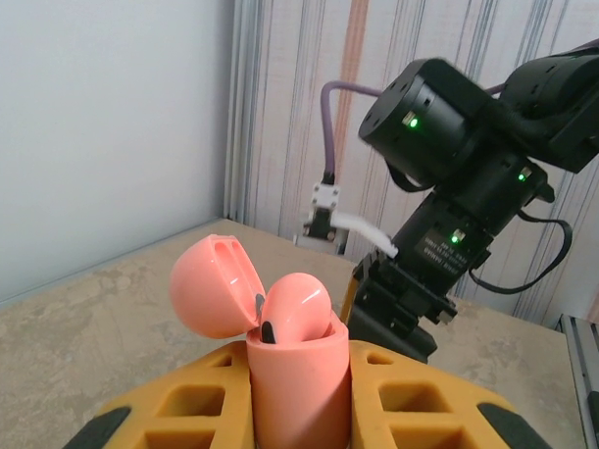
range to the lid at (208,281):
84 millimetres
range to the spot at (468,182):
261 millimetres
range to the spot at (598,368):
548 millimetres
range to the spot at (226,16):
848 millimetres
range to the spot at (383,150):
254 millimetres
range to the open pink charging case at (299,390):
74 millimetres
